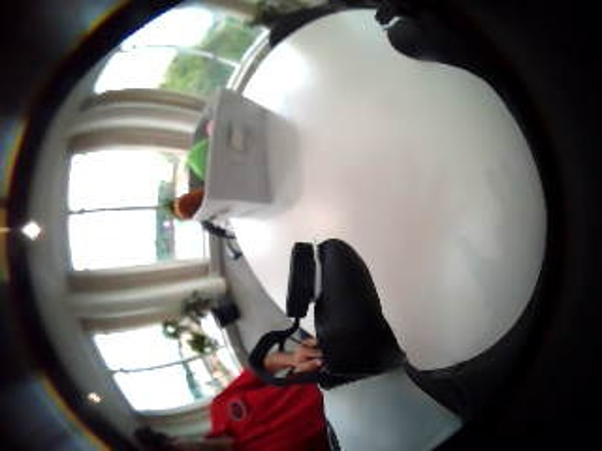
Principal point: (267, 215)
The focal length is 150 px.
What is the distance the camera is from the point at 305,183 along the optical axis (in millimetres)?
260

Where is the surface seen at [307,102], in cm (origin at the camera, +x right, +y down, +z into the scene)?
(8.3, -23.6, 24.7)

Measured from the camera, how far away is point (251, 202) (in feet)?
0.970

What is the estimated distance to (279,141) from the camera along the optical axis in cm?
31.0

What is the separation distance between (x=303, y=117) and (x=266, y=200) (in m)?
0.194

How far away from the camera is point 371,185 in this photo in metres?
0.173

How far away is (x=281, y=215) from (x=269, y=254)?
0.327ft

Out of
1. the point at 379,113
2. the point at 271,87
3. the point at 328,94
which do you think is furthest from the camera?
the point at 271,87

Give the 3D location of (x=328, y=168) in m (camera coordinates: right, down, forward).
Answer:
(0.100, -0.079, 0.224)

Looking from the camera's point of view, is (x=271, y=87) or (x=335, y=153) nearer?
(x=335, y=153)

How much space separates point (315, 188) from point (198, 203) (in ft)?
0.945

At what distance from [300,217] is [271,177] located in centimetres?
11.9

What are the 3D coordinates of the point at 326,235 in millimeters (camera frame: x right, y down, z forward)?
(96, 33, 228)

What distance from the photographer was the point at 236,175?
0.901 feet

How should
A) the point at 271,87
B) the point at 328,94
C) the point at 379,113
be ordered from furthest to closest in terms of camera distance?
the point at 271,87 > the point at 328,94 > the point at 379,113

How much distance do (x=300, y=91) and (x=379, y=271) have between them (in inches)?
14.95

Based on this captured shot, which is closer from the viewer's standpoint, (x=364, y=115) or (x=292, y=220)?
(x=364, y=115)

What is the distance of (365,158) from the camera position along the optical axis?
0.176 metres

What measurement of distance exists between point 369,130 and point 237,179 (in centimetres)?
24.2

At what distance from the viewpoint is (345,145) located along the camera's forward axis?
0.199 m

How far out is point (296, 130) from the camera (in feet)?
0.894

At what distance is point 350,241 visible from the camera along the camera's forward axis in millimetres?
196

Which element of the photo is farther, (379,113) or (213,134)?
(213,134)
